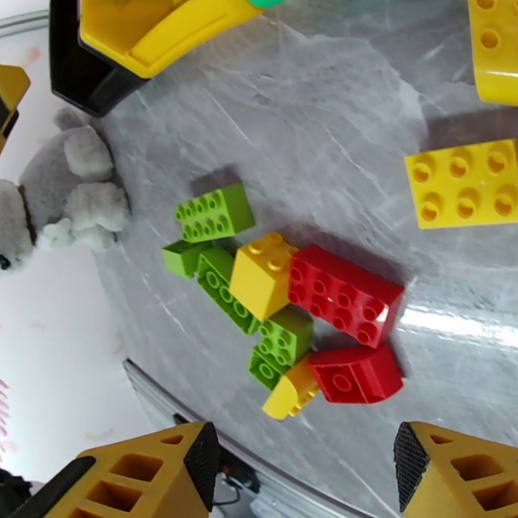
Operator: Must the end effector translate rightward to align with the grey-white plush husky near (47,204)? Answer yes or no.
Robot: No
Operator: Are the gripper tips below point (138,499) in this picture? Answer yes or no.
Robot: No
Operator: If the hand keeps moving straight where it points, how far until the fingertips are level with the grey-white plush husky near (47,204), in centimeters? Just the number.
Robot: 23.8
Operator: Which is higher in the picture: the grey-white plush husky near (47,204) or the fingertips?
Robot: The grey-white plush husky near (47,204)
